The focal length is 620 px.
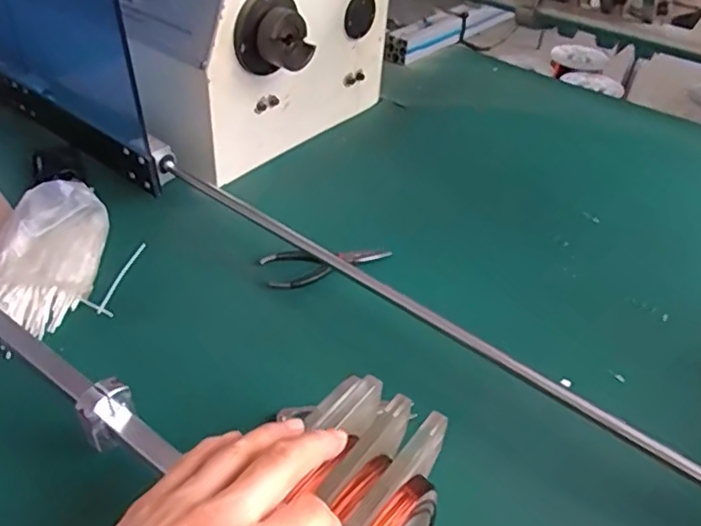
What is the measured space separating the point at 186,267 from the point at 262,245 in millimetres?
77

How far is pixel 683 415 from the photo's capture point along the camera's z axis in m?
0.51

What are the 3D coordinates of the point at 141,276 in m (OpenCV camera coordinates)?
(-0.201, 0.013, 0.581)

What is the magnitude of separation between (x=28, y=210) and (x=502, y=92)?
710 millimetres

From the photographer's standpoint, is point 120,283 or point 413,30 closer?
point 120,283

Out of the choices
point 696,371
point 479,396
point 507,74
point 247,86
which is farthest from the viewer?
point 507,74

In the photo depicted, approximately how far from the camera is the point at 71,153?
0.69 m

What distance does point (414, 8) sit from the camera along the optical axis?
1111mm

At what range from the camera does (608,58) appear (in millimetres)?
2448

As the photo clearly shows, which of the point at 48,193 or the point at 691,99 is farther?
the point at 691,99

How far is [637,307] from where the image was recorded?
0.59 m

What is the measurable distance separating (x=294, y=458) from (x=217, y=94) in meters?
0.47

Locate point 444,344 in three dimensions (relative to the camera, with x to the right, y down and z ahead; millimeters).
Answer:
(72, 63, 478)

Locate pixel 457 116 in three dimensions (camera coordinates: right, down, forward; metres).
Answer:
(0.153, -0.209, 0.893)

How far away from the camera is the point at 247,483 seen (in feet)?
0.81

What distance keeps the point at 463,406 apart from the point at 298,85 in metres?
0.44

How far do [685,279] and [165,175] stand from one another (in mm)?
543

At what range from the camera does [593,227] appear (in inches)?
27.11

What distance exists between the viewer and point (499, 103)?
3.136ft

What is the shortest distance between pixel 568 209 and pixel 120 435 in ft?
1.76

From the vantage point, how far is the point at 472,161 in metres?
0.80

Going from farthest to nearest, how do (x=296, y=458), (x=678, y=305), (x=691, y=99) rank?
(x=691, y=99) > (x=678, y=305) > (x=296, y=458)

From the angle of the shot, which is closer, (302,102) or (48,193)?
(48,193)
